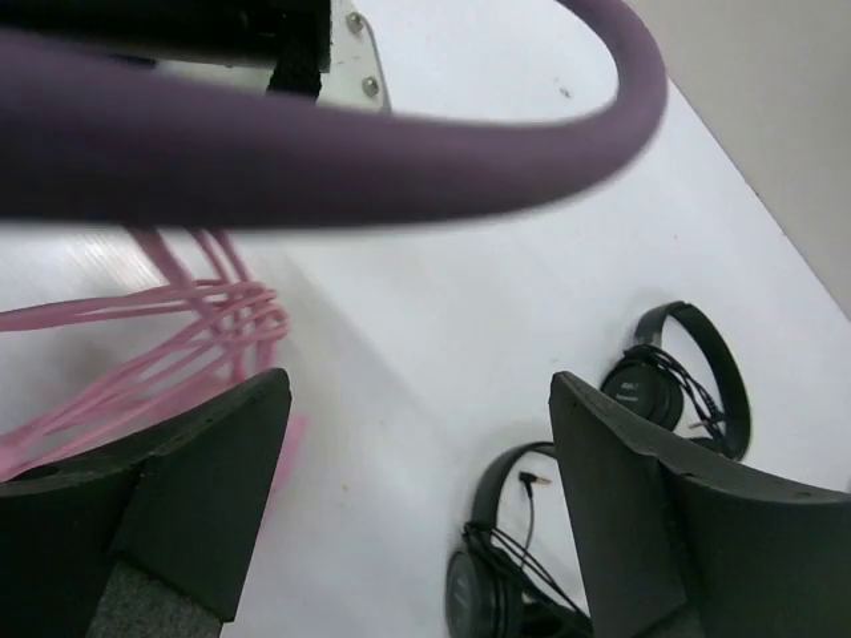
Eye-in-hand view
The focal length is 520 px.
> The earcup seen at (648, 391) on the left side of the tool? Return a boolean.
false
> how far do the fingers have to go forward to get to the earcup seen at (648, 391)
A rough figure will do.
14 cm
